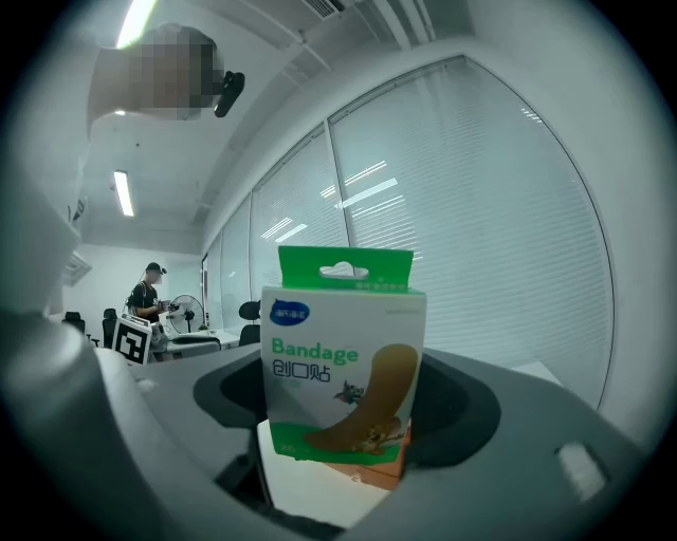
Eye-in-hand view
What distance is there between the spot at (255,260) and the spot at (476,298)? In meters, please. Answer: 1.49
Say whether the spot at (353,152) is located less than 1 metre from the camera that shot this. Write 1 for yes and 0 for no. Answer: 1
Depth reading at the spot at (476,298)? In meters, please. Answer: 0.45
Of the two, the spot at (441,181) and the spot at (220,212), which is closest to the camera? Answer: spot at (441,181)
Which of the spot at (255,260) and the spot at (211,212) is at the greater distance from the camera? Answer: spot at (211,212)
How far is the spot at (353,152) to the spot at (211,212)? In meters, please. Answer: 3.31
